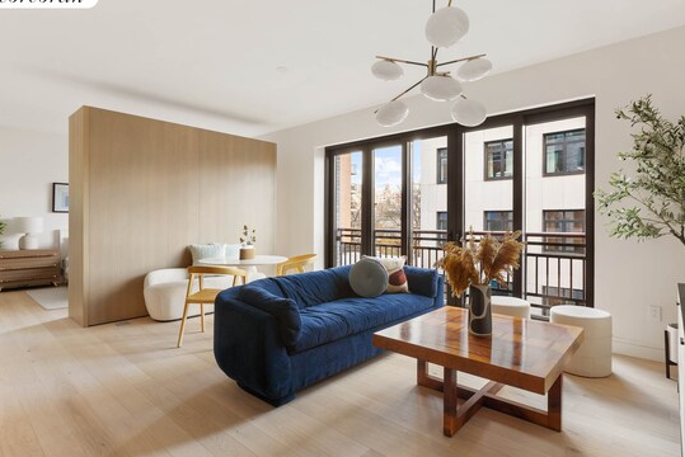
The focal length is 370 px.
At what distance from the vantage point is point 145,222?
4654 mm

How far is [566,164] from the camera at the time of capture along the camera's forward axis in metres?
3.67

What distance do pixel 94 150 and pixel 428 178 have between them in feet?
12.5

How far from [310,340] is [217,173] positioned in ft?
11.7

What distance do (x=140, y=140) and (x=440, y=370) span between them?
4.16 meters

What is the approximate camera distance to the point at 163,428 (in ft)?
7.08

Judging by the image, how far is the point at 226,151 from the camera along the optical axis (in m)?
5.44

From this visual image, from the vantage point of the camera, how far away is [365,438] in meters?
1.99

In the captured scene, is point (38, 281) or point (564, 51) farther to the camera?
point (38, 281)

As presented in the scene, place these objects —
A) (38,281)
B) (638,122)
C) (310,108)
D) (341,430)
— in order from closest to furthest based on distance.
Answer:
(341,430) < (638,122) < (310,108) < (38,281)

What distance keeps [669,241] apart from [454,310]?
1880mm

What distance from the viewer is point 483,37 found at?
3084 millimetres

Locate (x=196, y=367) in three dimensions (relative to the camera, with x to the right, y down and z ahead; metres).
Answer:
(-1.14, 1.10, 3.03)

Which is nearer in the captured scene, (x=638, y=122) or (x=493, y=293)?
(x=638, y=122)

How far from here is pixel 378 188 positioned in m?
5.34

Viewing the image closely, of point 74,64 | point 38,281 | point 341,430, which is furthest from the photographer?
point 38,281

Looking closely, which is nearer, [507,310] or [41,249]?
[507,310]

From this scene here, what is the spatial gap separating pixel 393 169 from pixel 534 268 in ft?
7.22

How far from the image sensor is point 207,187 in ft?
17.2

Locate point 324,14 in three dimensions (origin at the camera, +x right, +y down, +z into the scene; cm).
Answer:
(-12, -160, 282)

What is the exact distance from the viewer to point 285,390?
234 cm

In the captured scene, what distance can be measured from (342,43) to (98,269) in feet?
11.5

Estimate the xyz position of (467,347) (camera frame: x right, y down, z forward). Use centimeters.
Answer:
(67, 64, 196)
